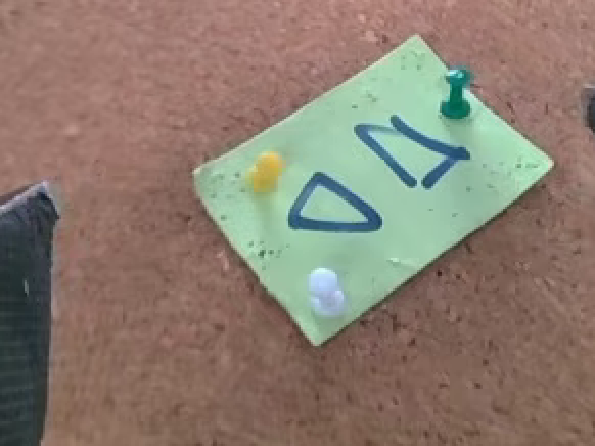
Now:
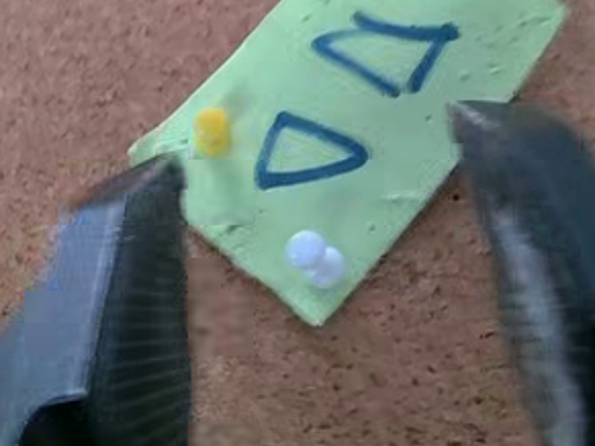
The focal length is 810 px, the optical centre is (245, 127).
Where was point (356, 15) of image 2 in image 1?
[394, 118]
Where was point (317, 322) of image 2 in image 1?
[314, 342]
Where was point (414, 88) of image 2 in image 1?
[426, 185]
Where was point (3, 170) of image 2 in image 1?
[82, 159]
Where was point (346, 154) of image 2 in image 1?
[365, 218]
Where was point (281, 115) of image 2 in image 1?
[318, 174]
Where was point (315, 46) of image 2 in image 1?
[357, 130]
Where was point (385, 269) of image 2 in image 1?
[375, 315]
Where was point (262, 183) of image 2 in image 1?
[294, 223]
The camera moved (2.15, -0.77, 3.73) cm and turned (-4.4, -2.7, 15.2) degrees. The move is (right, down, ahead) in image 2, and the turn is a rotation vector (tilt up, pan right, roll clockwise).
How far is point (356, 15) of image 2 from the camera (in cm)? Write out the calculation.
In image 1: (394, 118)
Lens distortion: small
Corrected for the turn = (394, 118) rotated by (4.4, 2.7, -15.2) degrees = (418, 11)
Disparity in x = 418 − 356 = 62 px
Pixels from centre = 418 − 245 = 173 px
Depth = (focal length × move right − pixels from centre × move ahead) / disparity = (810 × 2.15 − 173 × 3.73) / 62 = (1741.5 − 645.29) / 62 = 1096.21 / 62 = 17.7 cm
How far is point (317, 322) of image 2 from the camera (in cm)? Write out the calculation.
In image 1: (314, 342)
Lens distortion: small
Corrected for the turn = (314, 342) rotated by (4.4, 2.7, -15.2) degrees = (396, 248)
Disparity in x = 396 − 317 = 79 px
Pixels from centre = 396 − 245 = 151 px
Depth = (focal length × move right − pixels from centre × move ahead) / disparity = (810 × 2.15 − 151 × 3.73) / 79 = (1741.5 − 563.23) / 79 = 1178.27 / 79 = 14.9 cm
